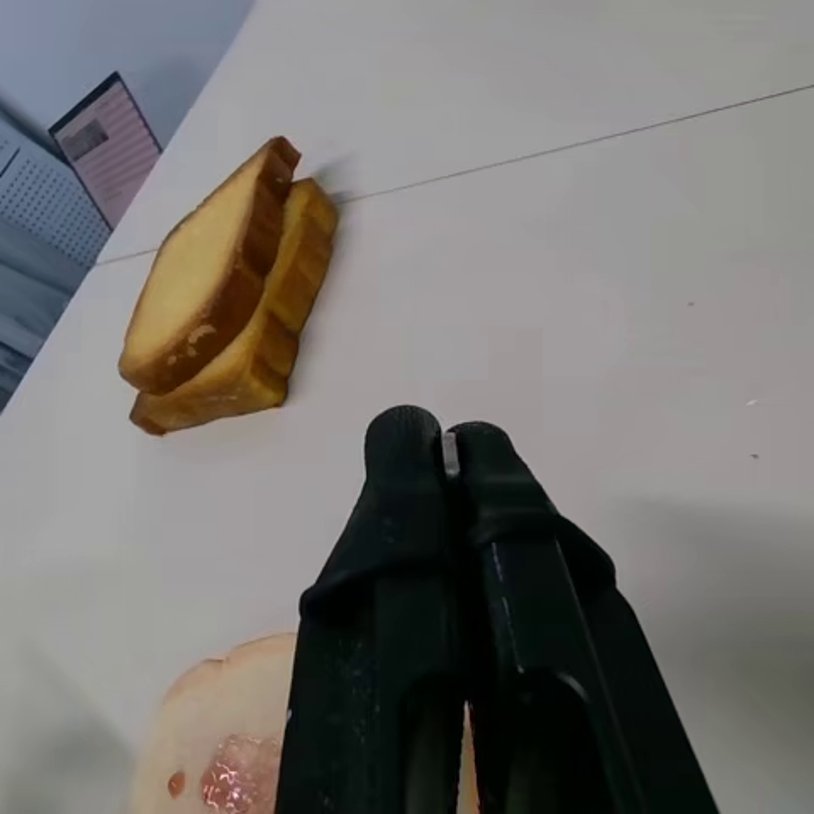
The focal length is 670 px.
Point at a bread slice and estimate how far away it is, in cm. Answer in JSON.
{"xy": [200, 295], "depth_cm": 30.5}
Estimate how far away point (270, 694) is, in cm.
19.6
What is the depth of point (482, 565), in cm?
6.6
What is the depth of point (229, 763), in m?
0.19
